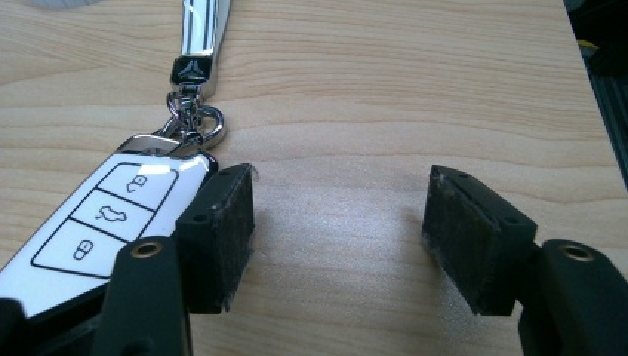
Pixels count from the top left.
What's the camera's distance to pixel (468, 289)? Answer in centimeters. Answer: About 7.3cm from the camera.
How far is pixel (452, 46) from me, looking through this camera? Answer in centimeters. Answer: Pixel (452, 46) sits about 15.3cm away.
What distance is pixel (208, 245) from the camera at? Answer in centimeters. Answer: 6.5cm from the camera.
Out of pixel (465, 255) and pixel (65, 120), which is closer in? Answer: Pixel (465, 255).
